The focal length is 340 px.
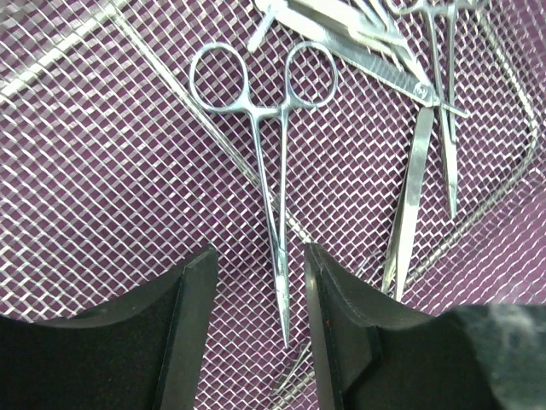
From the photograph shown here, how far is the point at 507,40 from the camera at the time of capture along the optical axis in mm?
190

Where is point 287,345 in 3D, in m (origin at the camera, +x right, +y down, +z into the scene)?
(0.007, 0.077, 0.188)

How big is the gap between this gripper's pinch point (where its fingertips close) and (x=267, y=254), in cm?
3.1

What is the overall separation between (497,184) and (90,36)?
23.6 centimetres

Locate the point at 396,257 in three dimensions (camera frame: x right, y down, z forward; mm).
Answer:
(68, 27, 189)

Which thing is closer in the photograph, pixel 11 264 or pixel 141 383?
pixel 141 383

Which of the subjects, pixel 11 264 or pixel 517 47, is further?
pixel 517 47

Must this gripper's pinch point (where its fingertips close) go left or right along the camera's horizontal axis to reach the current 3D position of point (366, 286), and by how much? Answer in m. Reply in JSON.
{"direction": "right", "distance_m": 0.032}

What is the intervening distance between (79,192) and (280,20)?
124 mm

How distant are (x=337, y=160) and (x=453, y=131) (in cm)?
6.9

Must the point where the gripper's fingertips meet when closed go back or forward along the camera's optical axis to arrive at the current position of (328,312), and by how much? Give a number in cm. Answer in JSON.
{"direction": "back", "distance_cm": 6.5}

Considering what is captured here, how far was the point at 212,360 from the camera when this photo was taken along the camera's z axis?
18.3 cm

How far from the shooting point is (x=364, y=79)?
0.174m

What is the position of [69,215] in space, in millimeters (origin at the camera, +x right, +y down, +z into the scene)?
(-96, 3, 155)

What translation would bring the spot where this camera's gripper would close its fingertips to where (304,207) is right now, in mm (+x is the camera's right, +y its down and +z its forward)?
(22, -19, 31)

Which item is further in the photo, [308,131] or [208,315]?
[308,131]

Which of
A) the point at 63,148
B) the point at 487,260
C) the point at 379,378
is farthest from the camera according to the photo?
the point at 487,260

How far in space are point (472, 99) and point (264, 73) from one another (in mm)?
123

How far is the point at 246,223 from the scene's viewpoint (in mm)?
174

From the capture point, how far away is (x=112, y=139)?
0.504 ft

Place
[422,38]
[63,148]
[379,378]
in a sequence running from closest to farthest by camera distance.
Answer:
[379,378]
[63,148]
[422,38]

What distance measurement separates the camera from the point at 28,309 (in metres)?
0.157

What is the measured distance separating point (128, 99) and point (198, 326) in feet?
0.353

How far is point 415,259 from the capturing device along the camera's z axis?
202 mm

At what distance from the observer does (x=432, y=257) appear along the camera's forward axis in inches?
8.03

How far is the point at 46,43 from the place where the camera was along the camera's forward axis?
0.142 m
